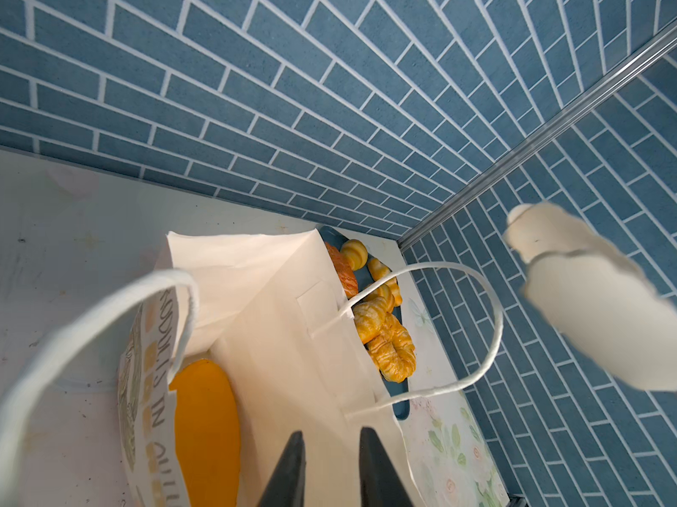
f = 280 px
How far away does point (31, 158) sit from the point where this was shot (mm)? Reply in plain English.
The distance between the lens and point (31, 158) is 383mm.

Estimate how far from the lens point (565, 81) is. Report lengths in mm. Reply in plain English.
The scene depth at point (565, 81) is 642mm.

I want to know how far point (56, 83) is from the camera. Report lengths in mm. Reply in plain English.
Point (56, 83) is at a depth of 358mm.

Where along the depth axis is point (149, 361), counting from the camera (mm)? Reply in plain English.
Point (149, 361) appears at a camera distance of 147mm.

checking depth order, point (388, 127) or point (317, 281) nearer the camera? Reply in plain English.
Comparing point (388, 127) with point (317, 281), the nearer to the camera is point (317, 281).

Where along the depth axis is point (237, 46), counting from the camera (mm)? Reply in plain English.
Seen from the camera, point (237, 46) lies at a depth of 390mm.

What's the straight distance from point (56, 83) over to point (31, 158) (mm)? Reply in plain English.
The vector from point (56, 83) to point (31, 158) has a length of 103mm.

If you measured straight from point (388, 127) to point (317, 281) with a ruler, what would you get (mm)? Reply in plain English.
The segment joining point (388, 127) and point (317, 281) has a length of 445mm.

